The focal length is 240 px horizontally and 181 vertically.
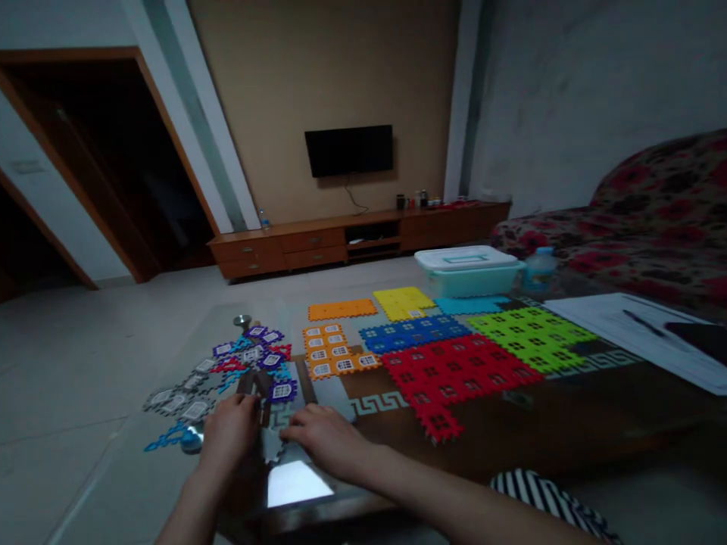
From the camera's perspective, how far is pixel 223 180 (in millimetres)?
1708

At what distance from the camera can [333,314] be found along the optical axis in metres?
0.69

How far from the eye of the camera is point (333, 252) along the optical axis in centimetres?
200.9

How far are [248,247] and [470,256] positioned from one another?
148.9cm

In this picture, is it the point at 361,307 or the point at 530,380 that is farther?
the point at 361,307

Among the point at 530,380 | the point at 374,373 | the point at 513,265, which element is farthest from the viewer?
the point at 374,373

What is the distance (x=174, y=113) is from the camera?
135.8cm

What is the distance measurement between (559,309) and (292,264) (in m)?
1.68

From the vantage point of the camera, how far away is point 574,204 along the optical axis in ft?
6.47

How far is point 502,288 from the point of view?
75.7 cm

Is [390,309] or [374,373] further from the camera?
[374,373]

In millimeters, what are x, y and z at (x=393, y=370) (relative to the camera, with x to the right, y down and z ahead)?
(56, 253, 487)

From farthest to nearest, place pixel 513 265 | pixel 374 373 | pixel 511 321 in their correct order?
pixel 374 373, pixel 513 265, pixel 511 321

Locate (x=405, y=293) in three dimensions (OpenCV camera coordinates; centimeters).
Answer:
(13.1, 8.8, 79.3)

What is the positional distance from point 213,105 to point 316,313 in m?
1.97

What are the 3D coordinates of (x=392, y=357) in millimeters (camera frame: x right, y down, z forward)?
(58, 235, 523)

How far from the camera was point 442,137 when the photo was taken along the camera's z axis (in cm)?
331.0

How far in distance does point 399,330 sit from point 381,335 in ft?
0.16

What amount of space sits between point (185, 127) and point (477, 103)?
2282 millimetres

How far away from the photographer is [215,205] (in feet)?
5.88

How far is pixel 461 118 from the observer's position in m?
2.11

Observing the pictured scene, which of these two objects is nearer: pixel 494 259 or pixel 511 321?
pixel 511 321

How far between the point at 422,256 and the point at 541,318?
0.36 m
